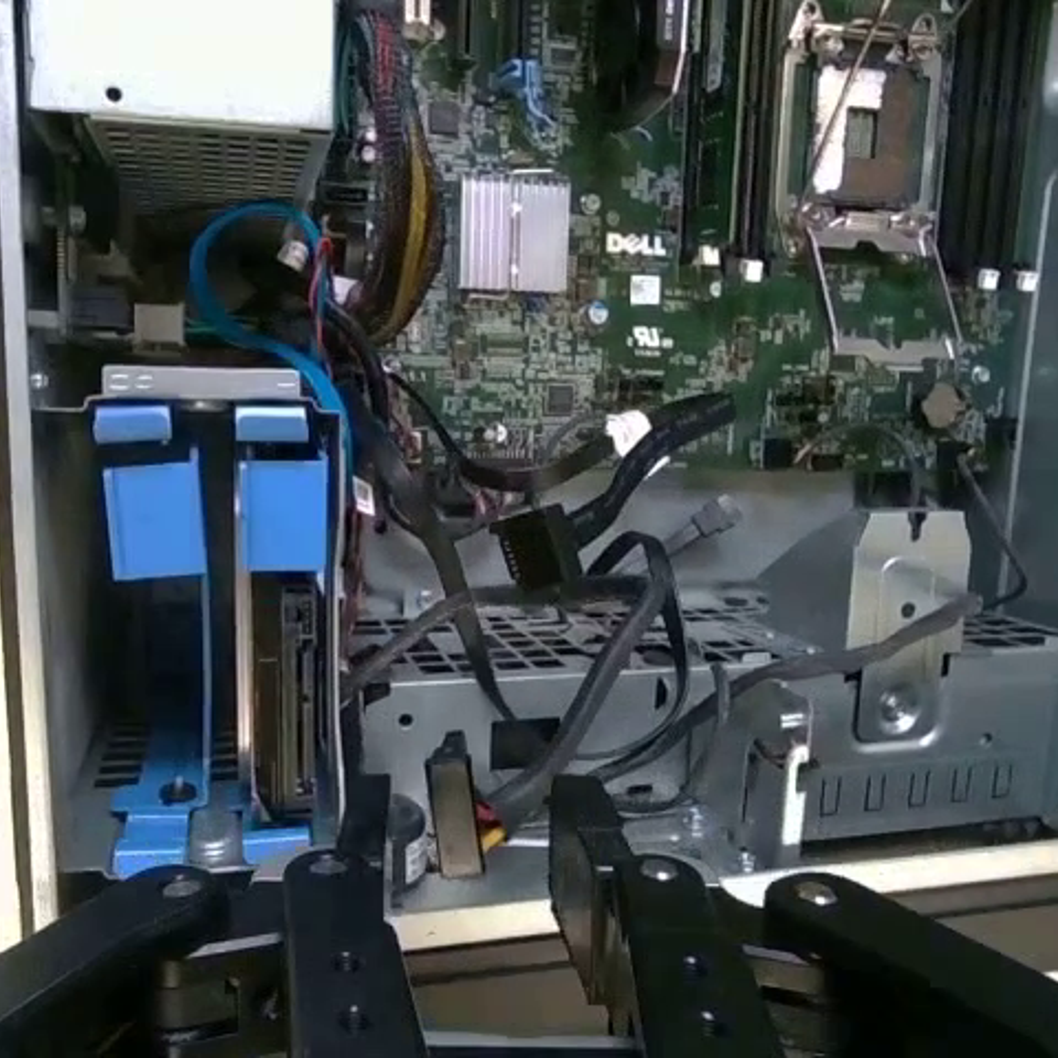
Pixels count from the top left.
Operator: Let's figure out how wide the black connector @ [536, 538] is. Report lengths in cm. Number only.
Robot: 1.4
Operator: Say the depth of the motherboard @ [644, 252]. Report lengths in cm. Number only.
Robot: 35.3
